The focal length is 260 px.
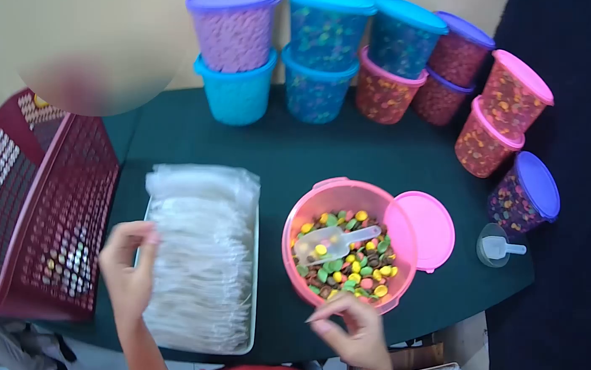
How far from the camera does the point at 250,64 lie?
0.551 metres

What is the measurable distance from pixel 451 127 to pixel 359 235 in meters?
0.662

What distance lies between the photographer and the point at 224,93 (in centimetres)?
60.7

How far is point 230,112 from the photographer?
0.666m

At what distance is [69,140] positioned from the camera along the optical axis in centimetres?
33.1

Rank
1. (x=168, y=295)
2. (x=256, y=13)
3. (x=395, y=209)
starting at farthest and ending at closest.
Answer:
(x=395, y=209) > (x=256, y=13) > (x=168, y=295)

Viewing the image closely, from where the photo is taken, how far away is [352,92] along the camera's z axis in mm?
788

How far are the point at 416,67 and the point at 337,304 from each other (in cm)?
62.6

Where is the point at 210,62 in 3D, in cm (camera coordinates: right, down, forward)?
(-19.7, -29.4, 54.3)

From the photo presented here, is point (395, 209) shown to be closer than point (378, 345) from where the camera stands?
No

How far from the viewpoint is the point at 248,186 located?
1.468 feet

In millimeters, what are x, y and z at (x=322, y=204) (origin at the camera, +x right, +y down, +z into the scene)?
(51, 37, 487)

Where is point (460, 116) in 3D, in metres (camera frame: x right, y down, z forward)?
(0.596, -0.241, 0.767)

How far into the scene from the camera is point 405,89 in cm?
65.5

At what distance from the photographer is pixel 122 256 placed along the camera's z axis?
206 millimetres

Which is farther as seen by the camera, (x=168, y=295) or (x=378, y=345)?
(x=168, y=295)

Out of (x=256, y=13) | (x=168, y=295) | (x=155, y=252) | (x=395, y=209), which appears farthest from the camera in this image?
(x=395, y=209)

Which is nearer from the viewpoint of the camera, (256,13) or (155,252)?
(155,252)

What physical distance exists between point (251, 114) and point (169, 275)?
471 mm

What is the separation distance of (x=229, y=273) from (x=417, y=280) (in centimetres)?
94.9

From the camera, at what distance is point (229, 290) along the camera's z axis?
0.384 meters

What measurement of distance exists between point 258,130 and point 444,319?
1136mm

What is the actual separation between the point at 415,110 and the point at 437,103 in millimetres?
94
